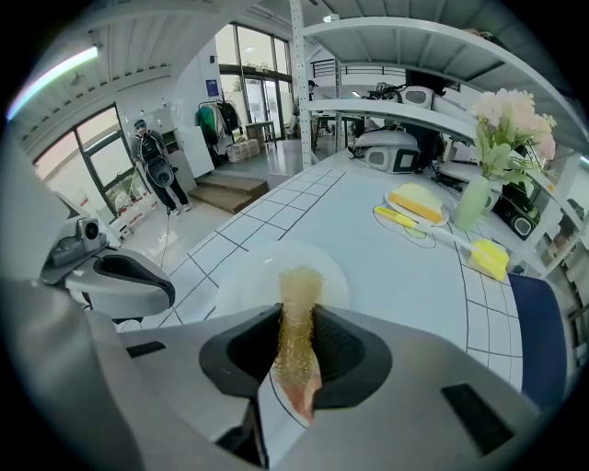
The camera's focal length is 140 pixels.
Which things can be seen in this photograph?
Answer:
The photograph shows a gripper holding a golden mesh item, a white plate, a yellow-headed brush, a vase of flowers, metal shelves, a person and hanging clothes.
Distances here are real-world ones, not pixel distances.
Work out how far pixel (297, 150) is from pixel (377, 188).
Answer:
Approx. 127.4 inches.
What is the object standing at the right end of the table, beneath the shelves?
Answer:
A vase of pale flowers.
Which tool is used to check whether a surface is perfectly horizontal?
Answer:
A spirit level.
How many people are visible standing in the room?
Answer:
There is one person visible standing in the room.
Along the optical axis, what's the offset from the plate near (244, 286) to pixel (195, 172)?
Answer:
Approx. 84.3 inches.
